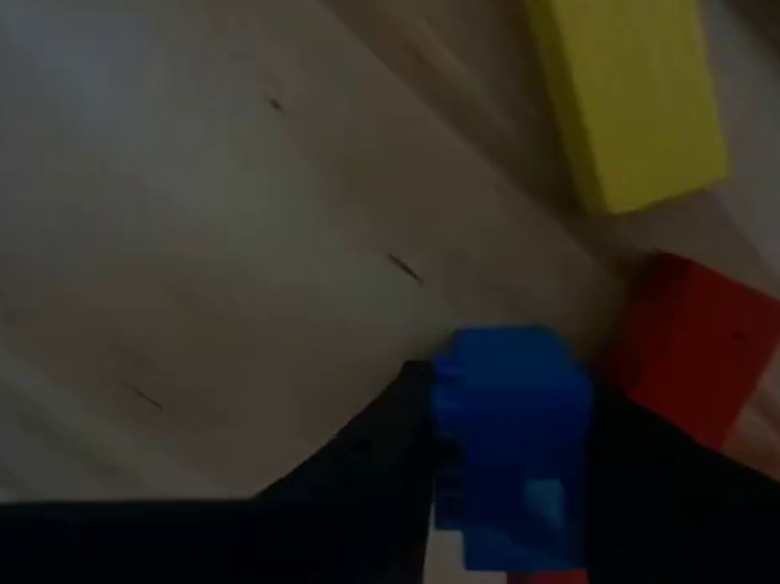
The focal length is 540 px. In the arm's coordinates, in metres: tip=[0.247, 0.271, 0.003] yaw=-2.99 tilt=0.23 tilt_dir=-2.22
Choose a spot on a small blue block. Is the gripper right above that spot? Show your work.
Small blue block: at (510, 404)
Where the gripper would land: (493, 384)
Offset right in the image: about -0.005 m (measured parallel to the ground, though from here the point appears right of the landing spot)
Offset up in the image: about 0.008 m (measured parallel to the ground, though from here the point appears below the landing spot)
Image right, in the arm's axes = (cos(yaw), sin(yaw)) = (cos(-2.99), sin(-2.99)) = (-0.989, -0.151)
Image up, in the arm's axes = (-sin(yaw), cos(yaw)) = (0.151, -0.989)
Move = offset right * image right + offset up * image up = -0.005 * (-0.989, -0.151) + 0.008 * (0.151, -0.989) = (0.006, -0.007) m
Goal = tip + move = (0.247, 0.271) + (0.006, -0.007) = (0.253, 0.264) m
Distance to move = sqrt(0.006^2 + (-0.007)^2) = 0.009 m
Lined up (within 0.02 m)? 0.009 < 0.02, so yes
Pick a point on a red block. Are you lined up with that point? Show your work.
Red block: at (704, 339)
Where the gripper would land: (493, 384)
Offset right in the image: about 0.037 m
Offset up in the image: about 0.012 m
Image right, in the arm's axes = (cos(yaw), sin(yaw)) = (cos(-2.99), sin(-2.99)) = (-0.989, -0.151)
Image up, in the arm's axes = (-sin(yaw), cos(yaw)) = (0.151, -0.989)
Move = offset right * image right + offset up * image up = 0.037 * (-0.989, -0.151) + 0.012 * (0.151, -0.989) = (-0.035, -0.017) m
Goal = tip + move = (0.247, 0.271) + (-0.035, -0.017) = (0.212, 0.254) m
Distance to move = sqrt((-0.035)^2 + (-0.017)^2) = 0.039 m
Lined up (within 0.02 m)? 0.039 >= 0.02, so no
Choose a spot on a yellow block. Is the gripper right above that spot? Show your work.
Yellow block: at (626, 88)
Where the gripper would land: (493, 384)
Offset right in the image: about 0.020 m
Offset up in the image: about 0.056 m
Image right, in the arm's axes = (cos(yaw), sin(yaw)) = (cos(-2.99), sin(-2.99)) = (-0.989, -0.151)
Image up, in the arm's axes = (-sin(yaw), cos(yaw)) = (0.151, -0.989)
Move = offset right * image right + offset up * image up = 0.020 * (-0.989, -0.151) + 0.056 * (0.151, -0.989) = (-0.011, -0.058) m
Goal = tip + move = (0.247, 0.271) + (-0.011, -0.058) = (0.236, 0.213) m
Distance to move = sqrt((-0.011)^2 + (-0.058)^2) = 0.059 m
Lined up (within 0.02 m)? 0.059 >= 0.02, so no
